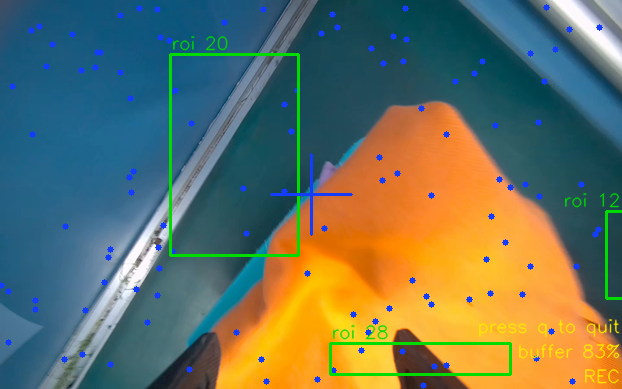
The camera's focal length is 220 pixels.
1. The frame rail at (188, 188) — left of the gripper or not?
Yes
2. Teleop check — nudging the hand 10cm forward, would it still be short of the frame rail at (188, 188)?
Yes
